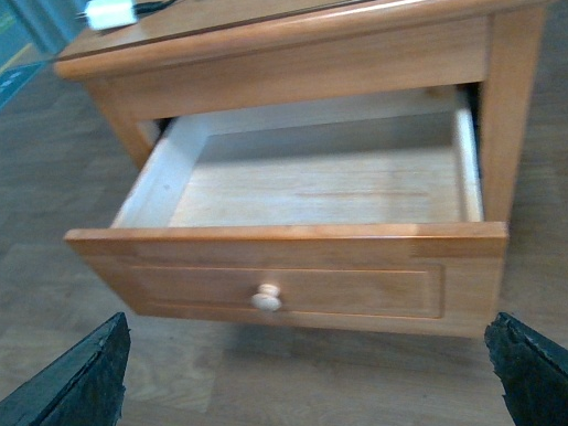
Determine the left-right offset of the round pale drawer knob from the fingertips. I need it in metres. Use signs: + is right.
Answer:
-0.008
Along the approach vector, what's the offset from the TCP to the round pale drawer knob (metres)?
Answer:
0.216
